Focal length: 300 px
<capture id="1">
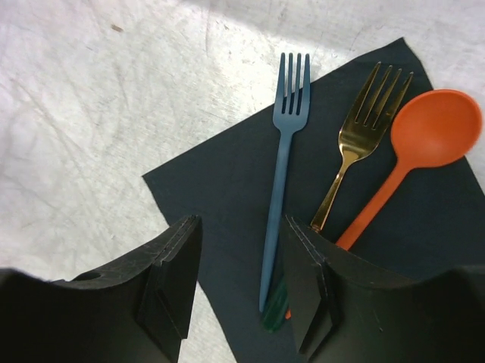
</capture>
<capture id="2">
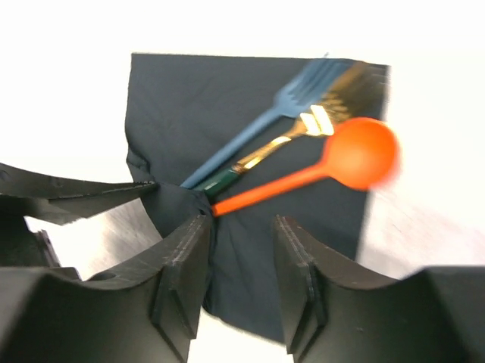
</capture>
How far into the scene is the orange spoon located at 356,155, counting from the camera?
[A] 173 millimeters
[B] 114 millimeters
[A]
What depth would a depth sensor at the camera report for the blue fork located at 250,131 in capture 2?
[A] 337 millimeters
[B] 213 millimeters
[B]
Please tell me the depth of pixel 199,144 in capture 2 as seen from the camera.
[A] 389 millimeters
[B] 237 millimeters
[B]
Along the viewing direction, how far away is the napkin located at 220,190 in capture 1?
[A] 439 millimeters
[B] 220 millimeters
[B]
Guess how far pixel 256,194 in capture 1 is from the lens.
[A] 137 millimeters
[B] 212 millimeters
[B]
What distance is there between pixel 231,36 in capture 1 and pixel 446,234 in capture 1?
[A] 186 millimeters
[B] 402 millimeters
[A]
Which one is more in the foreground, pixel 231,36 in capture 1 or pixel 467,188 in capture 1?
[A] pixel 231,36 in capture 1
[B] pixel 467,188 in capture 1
[B]
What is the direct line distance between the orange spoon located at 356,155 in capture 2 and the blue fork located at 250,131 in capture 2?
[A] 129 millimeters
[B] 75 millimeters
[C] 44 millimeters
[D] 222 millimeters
[B]
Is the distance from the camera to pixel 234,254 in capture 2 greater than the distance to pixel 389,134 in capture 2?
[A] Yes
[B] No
[A]
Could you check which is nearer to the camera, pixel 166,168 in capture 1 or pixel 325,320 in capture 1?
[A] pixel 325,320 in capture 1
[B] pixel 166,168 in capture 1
[A]
